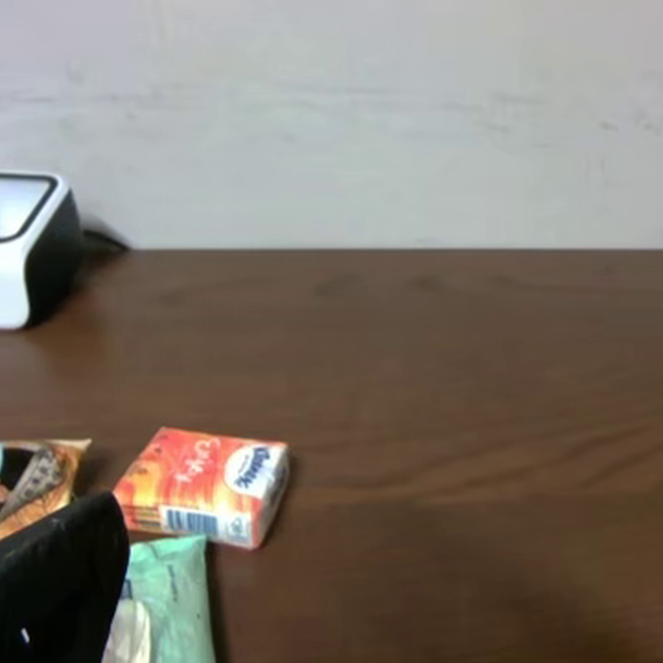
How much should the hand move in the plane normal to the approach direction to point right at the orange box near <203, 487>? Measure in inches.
Left 4.2 inches, down 4.7 inches.
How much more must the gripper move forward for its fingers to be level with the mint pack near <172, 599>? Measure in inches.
3.9 inches.
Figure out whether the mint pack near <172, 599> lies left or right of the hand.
Left.
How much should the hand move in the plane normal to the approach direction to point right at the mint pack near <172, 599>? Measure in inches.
Left 4.0 inches, down 5.0 inches.
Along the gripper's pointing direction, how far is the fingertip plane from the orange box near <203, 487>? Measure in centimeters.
16.0 centimeters.
